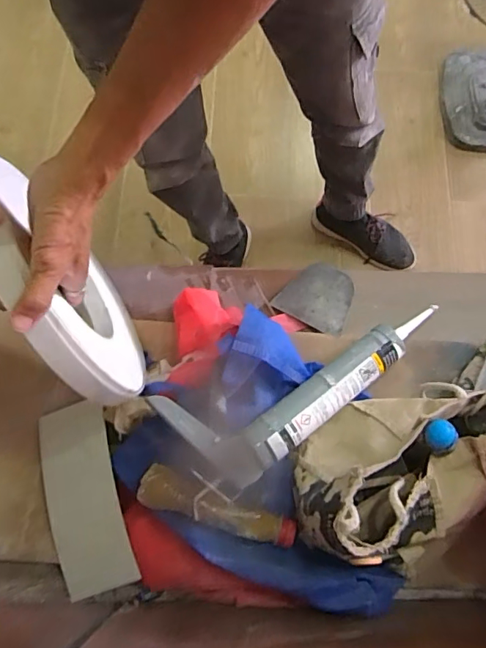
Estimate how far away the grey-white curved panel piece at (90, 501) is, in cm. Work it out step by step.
Opposite edges: (63, 409), (105, 592)
True size ~ 22.3 cm
Size in the image = sqrt((105 - 63)**2 + (592 - 409)**2) = 188 px
Focal length ~ 490 px
Depth = focal length * true size / size in the image = 490 * 22.3 / 188 = 58.1 cm
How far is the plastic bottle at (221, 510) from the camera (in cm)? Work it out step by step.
Opposite edges: (140, 481), (295, 539)
True size ~ 18.7 cm
Size in the image = sqrt((295 - 140)**2 + (539 - 481)**2) = 165 px
Depth = focal length * true size / size in the image = 490 * 18.7 / 165 = 55.5 cm
